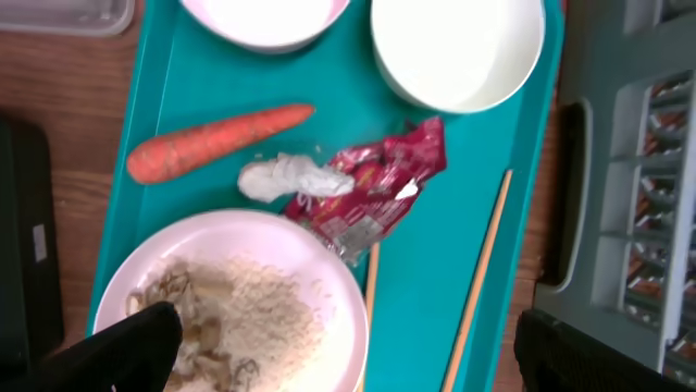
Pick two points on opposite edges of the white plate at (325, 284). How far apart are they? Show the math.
Real size ≈ 17.6 cm
Edges: (101, 301), (362, 301)
Size in the image = 362 - 101 = 261 px
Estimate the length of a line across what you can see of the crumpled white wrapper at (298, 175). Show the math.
Real size ≈ 6.8 cm
Edges: (237, 182), (338, 171)
Size in the image = √((338 - 237)² + (182 - 171)²) = 102 px
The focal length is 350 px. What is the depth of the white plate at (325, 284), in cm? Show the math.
Distance = focal length · real size / size in the image = 350 · 17.6 / 261 = 23.6 cm
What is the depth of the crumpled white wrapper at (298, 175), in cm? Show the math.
Distance = focal length · real size / size in the image = 350 · 6.8 / 102 = 23.3 cm
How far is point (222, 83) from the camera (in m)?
0.255
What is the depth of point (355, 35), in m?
0.266
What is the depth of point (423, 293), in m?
0.286
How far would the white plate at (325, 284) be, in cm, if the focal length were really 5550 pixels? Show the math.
Distance = focal length · real size / size in the image = 5550 · 17.6 / 261 = 374.3 cm
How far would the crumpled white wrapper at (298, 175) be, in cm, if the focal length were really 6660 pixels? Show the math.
Distance = focal length · real size / size in the image = 6660 · 6.8 / 102 = 444.0 cm
